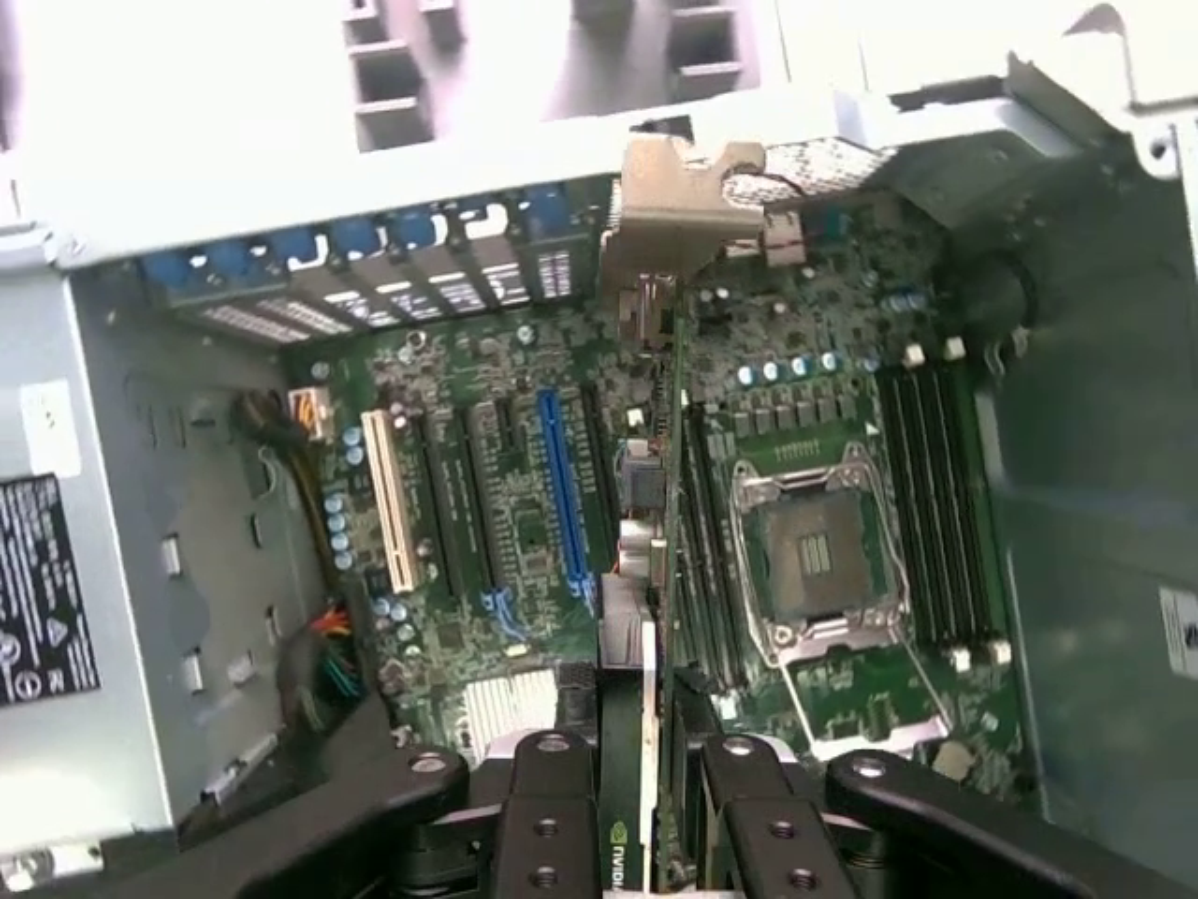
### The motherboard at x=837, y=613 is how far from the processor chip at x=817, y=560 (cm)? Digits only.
2.8

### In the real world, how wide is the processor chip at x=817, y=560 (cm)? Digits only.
4.9

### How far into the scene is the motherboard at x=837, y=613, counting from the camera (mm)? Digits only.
360

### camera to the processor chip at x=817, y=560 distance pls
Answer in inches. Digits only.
14.2

